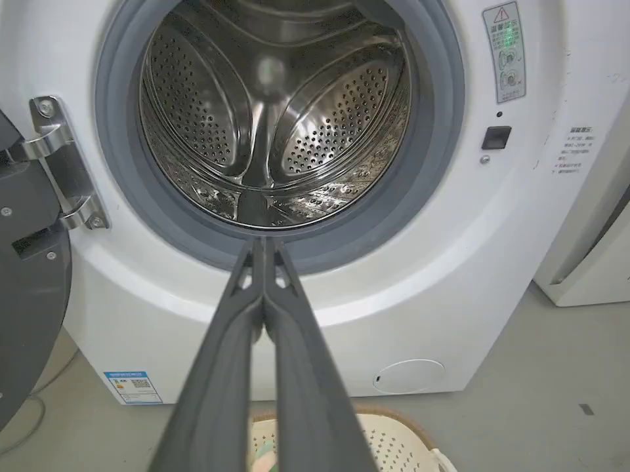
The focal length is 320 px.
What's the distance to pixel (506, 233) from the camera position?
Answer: ~376 millimetres.
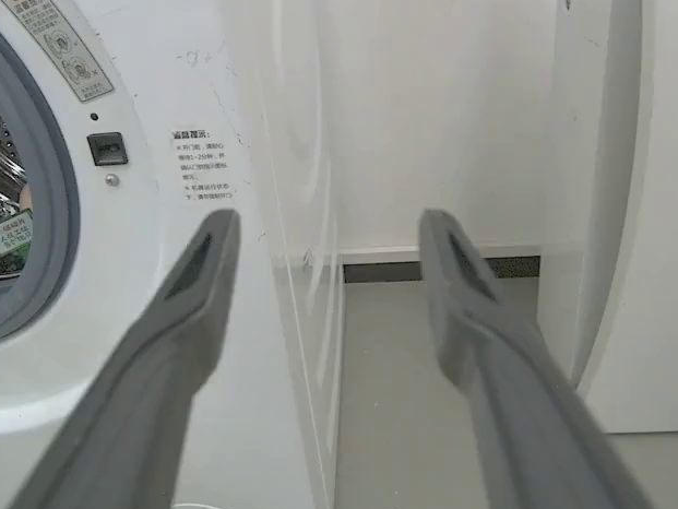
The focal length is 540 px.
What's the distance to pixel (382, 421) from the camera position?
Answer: ~740 millimetres.
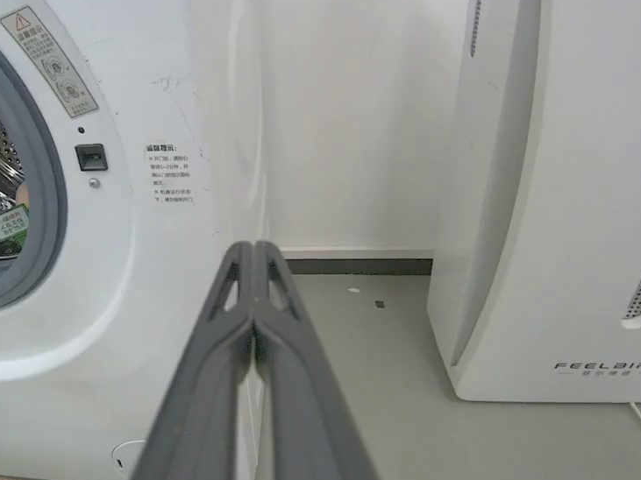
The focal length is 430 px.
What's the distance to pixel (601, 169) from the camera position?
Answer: ~489 millimetres.
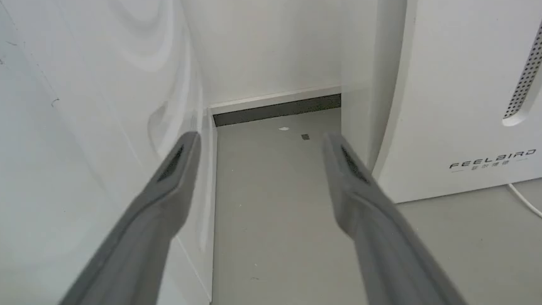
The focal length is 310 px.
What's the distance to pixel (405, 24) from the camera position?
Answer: ~380 millimetres.
